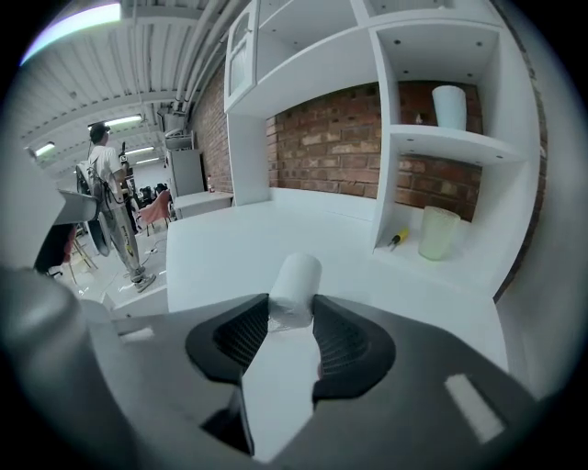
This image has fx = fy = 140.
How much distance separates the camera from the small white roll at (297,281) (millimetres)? The small white roll at (297,281) lies at roughly 105 millimetres from the camera.
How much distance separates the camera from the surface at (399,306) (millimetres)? The surface at (399,306) lies at roughly 152 millimetres from the camera.
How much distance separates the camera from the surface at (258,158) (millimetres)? The surface at (258,158) lies at roughly 752 millimetres from the camera.
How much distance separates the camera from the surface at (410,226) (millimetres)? The surface at (410,226) lies at roughly 362 millimetres from the camera.
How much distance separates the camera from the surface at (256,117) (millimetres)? The surface at (256,117) lies at roughly 654 millimetres from the camera.
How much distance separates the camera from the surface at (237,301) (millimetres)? The surface at (237,301) lies at roughly 81 millimetres from the camera.
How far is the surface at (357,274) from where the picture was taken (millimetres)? Judging by eye, the surface at (357,274) is 222 millimetres from the camera.
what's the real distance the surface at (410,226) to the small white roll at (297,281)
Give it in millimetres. As the crow flies, the surface at (410,226) to the small white roll at (297,281) is 452 millimetres.
